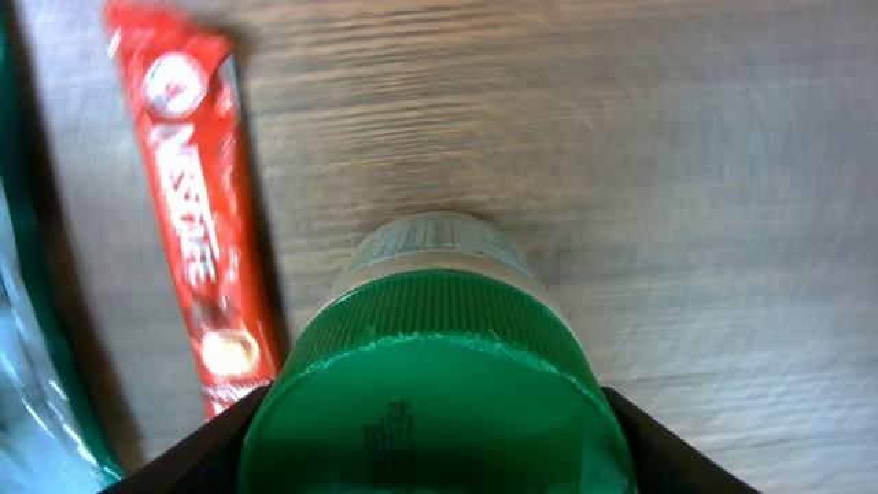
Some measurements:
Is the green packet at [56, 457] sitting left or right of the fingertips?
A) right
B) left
B) left
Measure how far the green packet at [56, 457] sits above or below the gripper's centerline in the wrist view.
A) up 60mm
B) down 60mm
B) down 60mm
